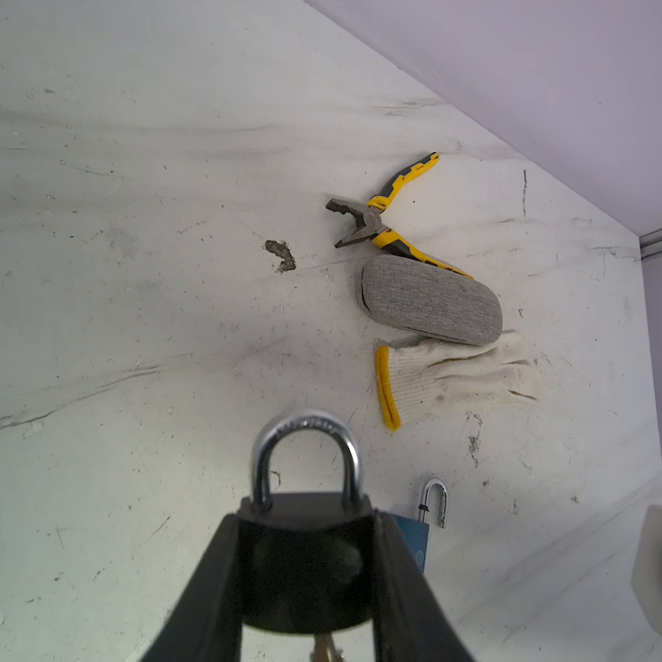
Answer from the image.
> Which side of the white knit glove is the black padlock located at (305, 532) on in the image, left or right?
Left
> To get the black padlock to the grey fabric case located at (420, 297), which way does it have to go in the frame: down or up?
Up
> Would getting the white knit glove to the black padlock involve moving it closer to the camera or farther from the camera?
Closer
> Would a person carrying the grey fabric case located at (420, 297) over to the black padlock have to move it toward the right or the left side of the photo?
Left
> Is the grey fabric case located at (420, 297) thinner than 30 millimeters across? (Y/N)
N
> For the grey fabric case located at (420, 297) to reach the black padlock, which depth direction relative to the camera is needed: farther or closer?
Closer
